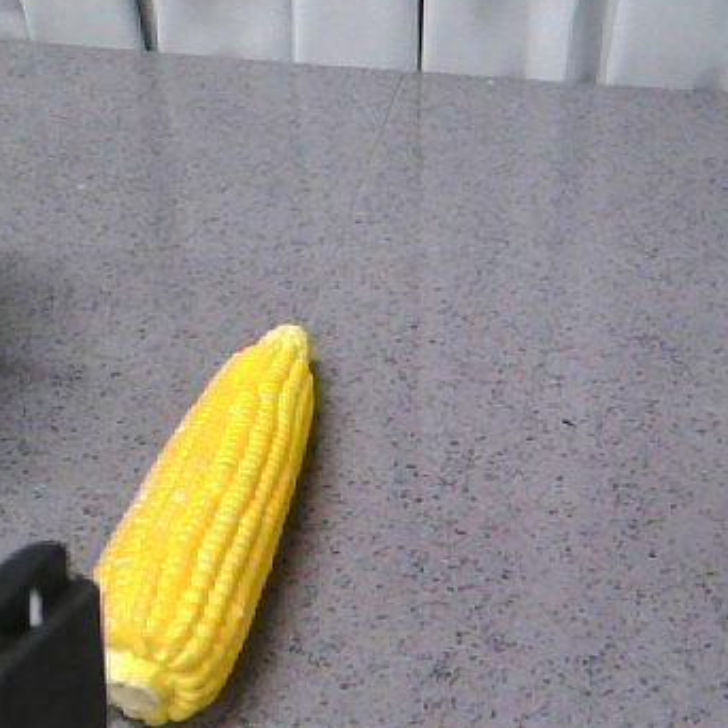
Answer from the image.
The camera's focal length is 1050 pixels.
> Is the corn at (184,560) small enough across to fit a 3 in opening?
yes
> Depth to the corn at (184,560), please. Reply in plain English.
From the lens, the corn at (184,560) is about 32 cm away.
